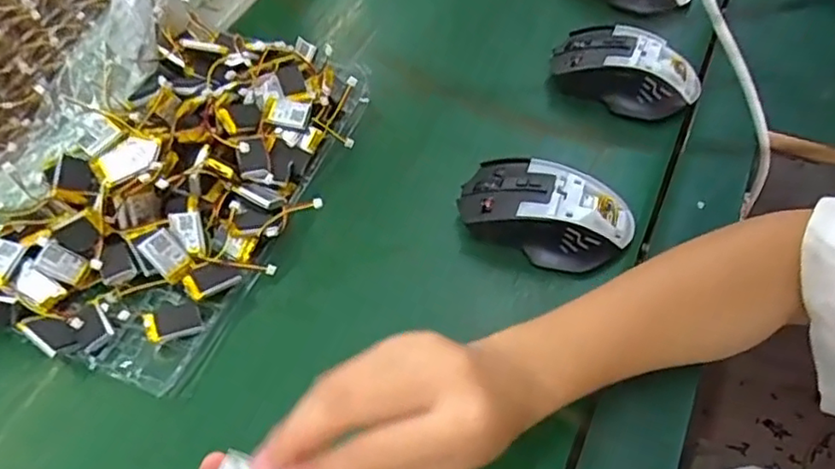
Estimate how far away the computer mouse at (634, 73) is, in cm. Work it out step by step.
Edge pixels: (561, 43), (697, 101)
Actual size ≈ 11.3 cm
Size in pixels = √((697 - 561)² + (101 - 43)²) = 148 px
Focal length ≈ 630 px
Depth = focal length · actual size / size in pixels = 630 · 11.3 / 148 = 48.1 cm
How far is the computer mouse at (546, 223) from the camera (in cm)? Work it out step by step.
Edge pixels: (471, 176), (624, 251)
Actual size ≈ 11.3 cm
Size in pixels = √((624 - 471)² + (251 - 176)²) = 170 px
Depth = focal length · actual size / size in pixels = 630 · 11.3 / 170 = 41.9 cm
